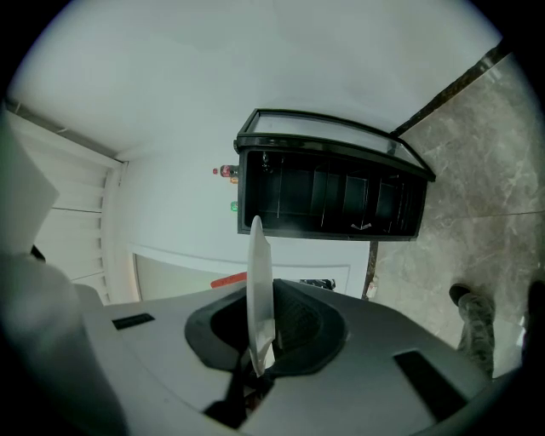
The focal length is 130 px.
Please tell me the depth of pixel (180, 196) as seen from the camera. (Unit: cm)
The camera is separated from pixel (180, 196) by 80.0 centimeters.

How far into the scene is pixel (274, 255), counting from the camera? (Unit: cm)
In camera coordinates, pixel (274, 255) has a depth of 85.8 centimeters.

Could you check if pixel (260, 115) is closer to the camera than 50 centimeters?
No.

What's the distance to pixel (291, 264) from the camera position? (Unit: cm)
Pixel (291, 264) is at a depth of 86.6 centimeters.

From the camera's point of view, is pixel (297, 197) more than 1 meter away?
No.

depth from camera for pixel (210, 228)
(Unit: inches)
From the viewpoint of this photo, pixel (210, 228) is 32.5 inches away.

